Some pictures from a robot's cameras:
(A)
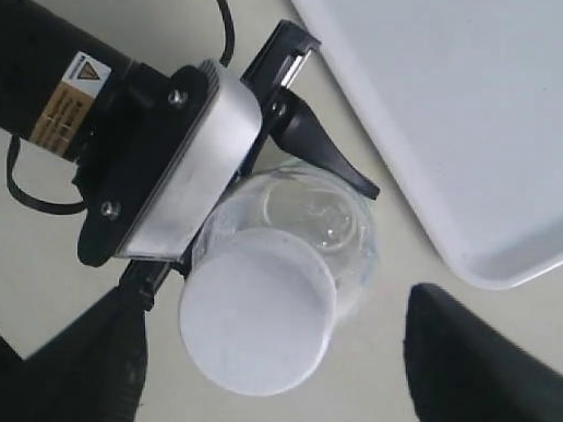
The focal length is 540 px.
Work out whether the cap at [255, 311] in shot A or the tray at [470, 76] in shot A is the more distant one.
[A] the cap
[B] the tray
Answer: B
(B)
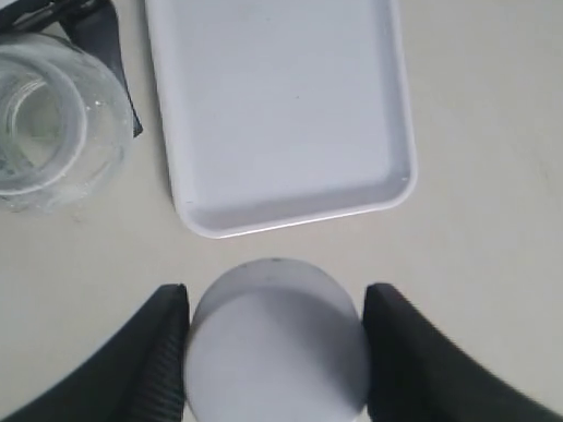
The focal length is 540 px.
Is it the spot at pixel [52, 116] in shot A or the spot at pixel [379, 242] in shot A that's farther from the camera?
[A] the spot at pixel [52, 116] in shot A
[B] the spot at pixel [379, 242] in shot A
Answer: B
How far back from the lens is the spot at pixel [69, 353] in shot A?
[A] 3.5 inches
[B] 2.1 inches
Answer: A
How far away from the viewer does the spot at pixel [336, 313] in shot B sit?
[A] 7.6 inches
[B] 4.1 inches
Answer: B
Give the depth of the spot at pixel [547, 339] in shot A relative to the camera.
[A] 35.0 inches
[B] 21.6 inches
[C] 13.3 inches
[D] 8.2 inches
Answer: C
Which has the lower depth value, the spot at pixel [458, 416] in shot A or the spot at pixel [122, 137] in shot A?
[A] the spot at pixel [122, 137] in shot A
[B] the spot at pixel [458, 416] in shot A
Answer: B
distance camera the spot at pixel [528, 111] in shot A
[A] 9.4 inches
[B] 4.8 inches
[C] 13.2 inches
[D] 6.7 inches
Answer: C
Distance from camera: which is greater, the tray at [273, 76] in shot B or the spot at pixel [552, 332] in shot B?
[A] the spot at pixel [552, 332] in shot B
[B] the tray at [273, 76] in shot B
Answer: A
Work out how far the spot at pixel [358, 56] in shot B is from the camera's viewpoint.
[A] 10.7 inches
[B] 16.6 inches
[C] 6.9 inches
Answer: B
